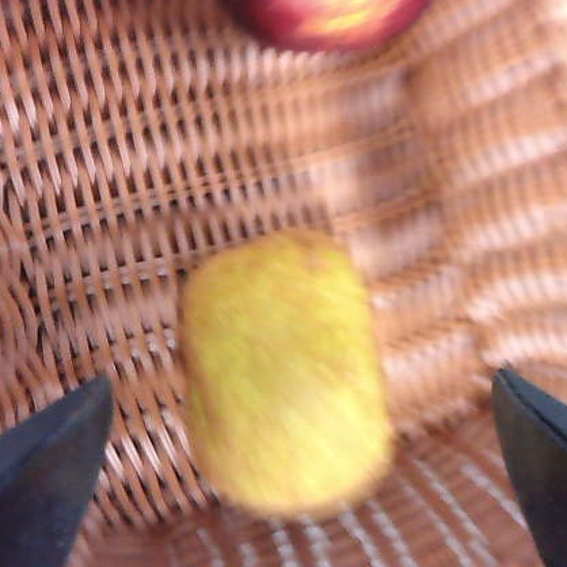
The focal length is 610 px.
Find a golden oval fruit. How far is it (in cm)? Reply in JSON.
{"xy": [284, 370], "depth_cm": 14.1}
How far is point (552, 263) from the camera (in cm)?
17.3
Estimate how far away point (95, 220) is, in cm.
18.7
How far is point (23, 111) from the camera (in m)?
0.186
